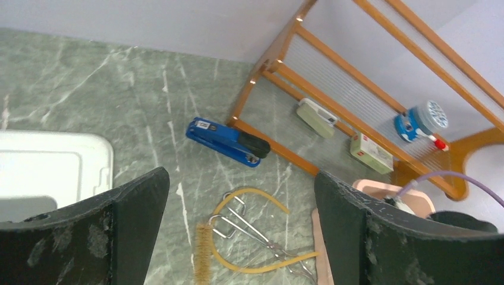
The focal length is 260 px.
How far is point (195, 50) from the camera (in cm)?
53.4
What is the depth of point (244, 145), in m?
0.45
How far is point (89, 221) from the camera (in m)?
0.08
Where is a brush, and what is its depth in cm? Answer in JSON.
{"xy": [204, 228], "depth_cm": 41.3}
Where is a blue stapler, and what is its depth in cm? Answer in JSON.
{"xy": [238, 145], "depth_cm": 45.5}
